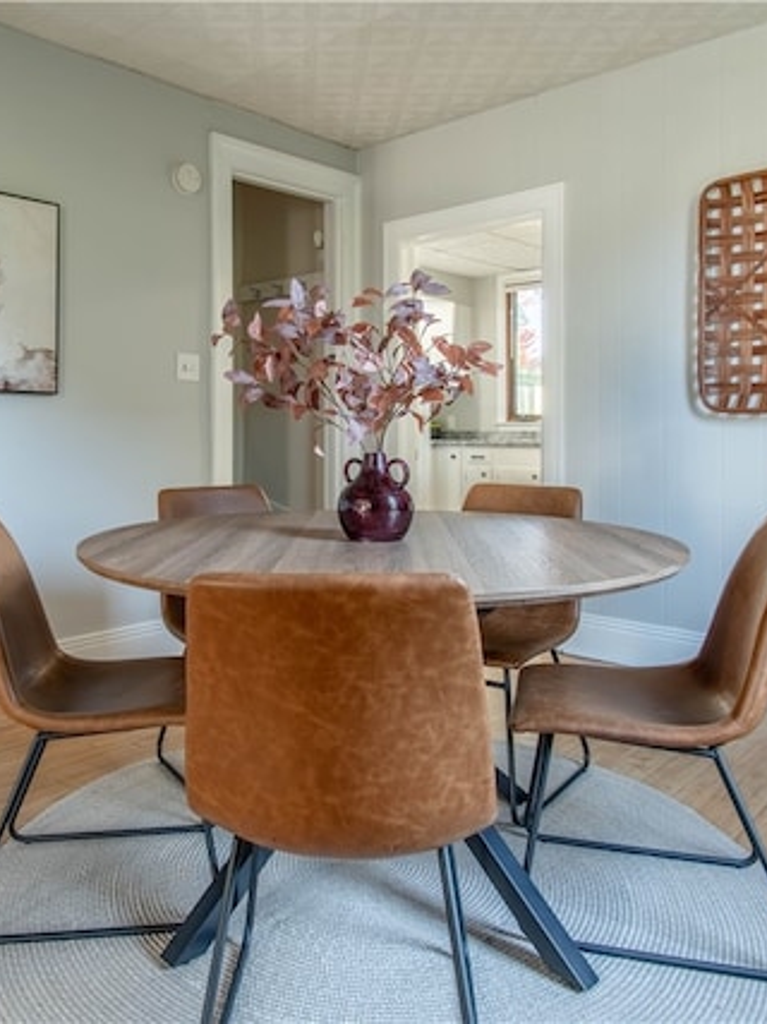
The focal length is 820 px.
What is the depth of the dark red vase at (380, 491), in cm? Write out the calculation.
Endpoints: (375, 451), (375, 542)
Physical size ≈ 19.3 cm
Apparent size = 542 − 451 = 91 px
Distance from the camera = focal length × physical size / apparent size = 820 × 19.3 / 91 = 173.9 cm
